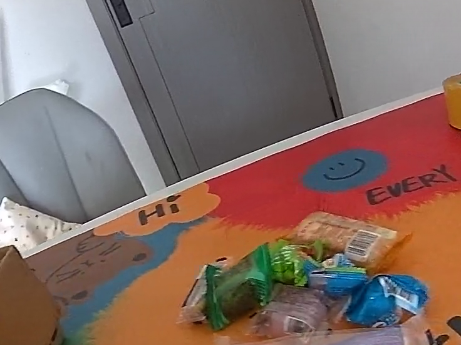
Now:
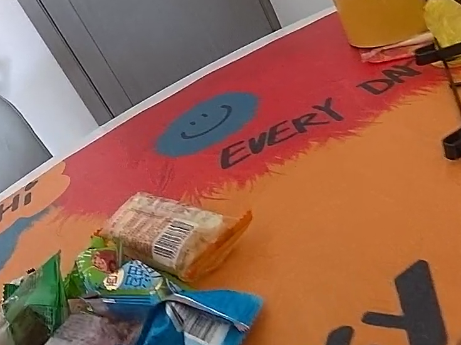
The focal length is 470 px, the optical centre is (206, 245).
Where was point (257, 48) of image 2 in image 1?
[371, 116]
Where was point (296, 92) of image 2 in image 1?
[416, 157]
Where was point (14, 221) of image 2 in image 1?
[166, 225]
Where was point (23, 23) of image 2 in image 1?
[101, 53]
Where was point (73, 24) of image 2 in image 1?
[148, 62]
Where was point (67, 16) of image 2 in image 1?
[144, 54]
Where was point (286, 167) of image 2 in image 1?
[422, 208]
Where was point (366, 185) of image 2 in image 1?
out of view
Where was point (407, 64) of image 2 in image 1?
out of view
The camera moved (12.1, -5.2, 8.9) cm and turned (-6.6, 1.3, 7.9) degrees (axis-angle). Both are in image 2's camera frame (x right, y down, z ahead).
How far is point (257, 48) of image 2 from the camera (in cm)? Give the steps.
Same point in image 1: (371, 116)
Lens distortion: too large to triangulate
Estimated depth ≈ 46.6 cm
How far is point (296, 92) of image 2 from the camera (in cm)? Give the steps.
Same point in image 1: (416, 157)
Lens distortion: too large to triangulate
Estimated depth ≈ 35.4 cm
